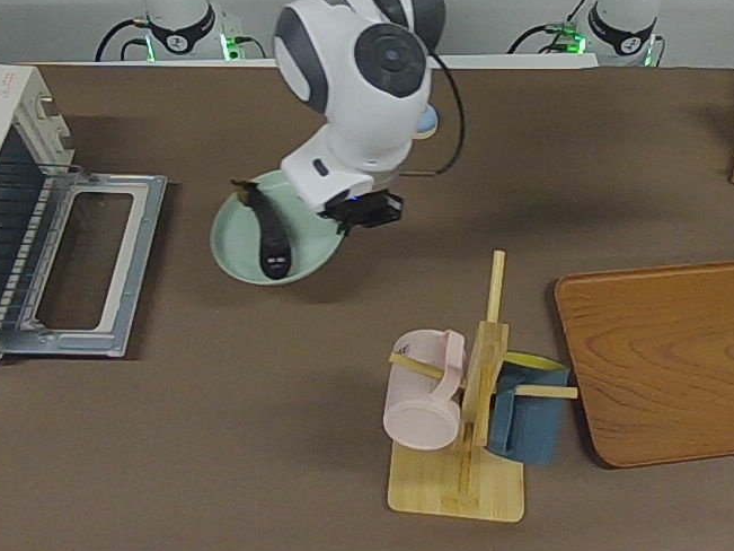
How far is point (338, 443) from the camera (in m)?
0.861
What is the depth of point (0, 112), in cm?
89.7
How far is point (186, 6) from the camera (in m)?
1.225
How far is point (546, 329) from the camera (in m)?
0.955
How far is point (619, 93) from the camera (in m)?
1.214
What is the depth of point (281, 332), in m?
0.947
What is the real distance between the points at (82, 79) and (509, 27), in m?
1.173
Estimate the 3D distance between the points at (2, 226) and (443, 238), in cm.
64.4
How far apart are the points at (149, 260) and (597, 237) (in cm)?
65.4
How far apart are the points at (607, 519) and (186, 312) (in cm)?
60.2
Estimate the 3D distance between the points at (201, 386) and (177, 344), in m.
0.071
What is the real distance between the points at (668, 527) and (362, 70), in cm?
63.1
